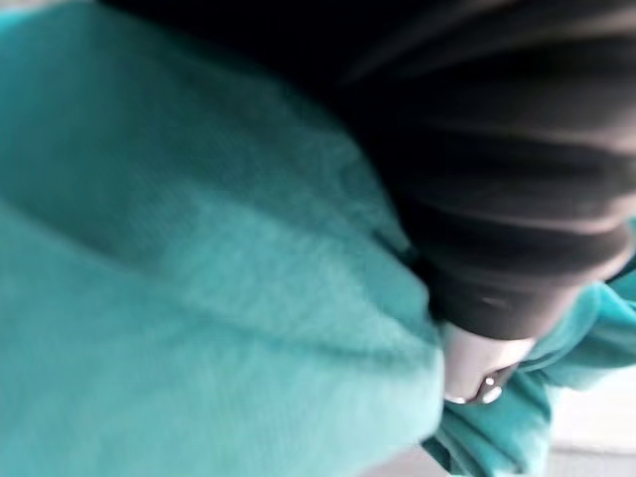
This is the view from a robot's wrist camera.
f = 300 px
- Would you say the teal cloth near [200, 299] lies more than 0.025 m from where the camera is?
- yes
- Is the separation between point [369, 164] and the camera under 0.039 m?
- no
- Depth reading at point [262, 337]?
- From the lens, point [262, 337] is about 0.067 m away.
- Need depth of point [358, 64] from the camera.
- By my estimate, point [358, 64] is 0.066 m from the camera.
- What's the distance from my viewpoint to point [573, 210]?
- In this image, the depth of point [573, 210] is roughly 0.062 m.
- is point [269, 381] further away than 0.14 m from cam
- no
